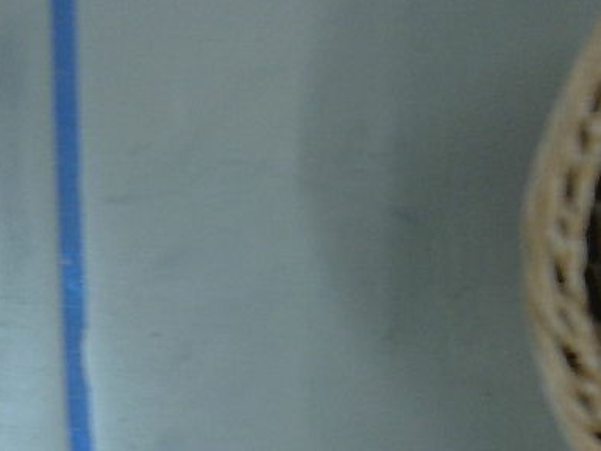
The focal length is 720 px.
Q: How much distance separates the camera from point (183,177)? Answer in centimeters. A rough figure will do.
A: 28 centimeters.
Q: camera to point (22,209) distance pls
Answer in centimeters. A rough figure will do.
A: 28 centimeters.
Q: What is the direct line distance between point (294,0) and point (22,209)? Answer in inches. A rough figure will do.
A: 5 inches.
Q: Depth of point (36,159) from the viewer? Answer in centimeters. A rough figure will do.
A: 28 centimeters.
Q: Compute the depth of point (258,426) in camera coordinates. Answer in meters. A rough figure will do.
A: 0.29 meters.
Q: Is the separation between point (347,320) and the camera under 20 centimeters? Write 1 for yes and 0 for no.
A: 0
